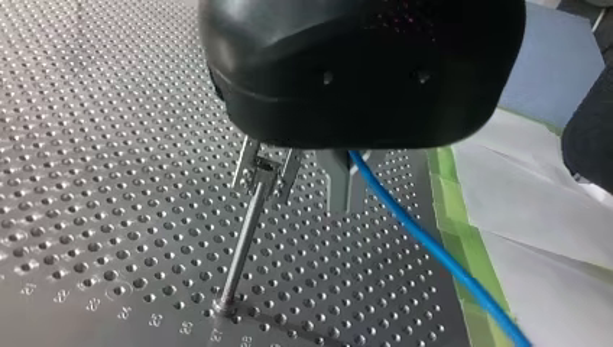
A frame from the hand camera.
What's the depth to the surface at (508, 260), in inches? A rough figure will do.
18
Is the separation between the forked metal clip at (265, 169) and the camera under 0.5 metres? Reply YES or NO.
YES.
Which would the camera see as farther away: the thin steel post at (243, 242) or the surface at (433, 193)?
surface at (433, 193)
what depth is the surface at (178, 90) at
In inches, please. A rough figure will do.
21
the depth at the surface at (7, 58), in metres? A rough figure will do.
0.46
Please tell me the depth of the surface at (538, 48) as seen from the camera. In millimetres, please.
1083
